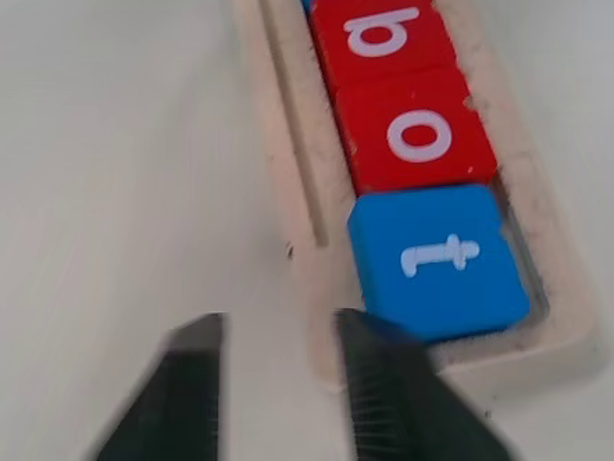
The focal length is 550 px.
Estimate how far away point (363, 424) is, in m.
0.082
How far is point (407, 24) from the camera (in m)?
0.128
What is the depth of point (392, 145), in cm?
11.8
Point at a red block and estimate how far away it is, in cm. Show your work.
Location: (411, 131)
Opposite edges: (346, 147), (481, 122)
Size in the image = √((481 - 346)² + (147 - 122)²) = 137 px
Actual size ≈ 3.0 cm
Distance = focal length · actual size / size in the image = 550 · 3.0 / 137 = 12.0 cm
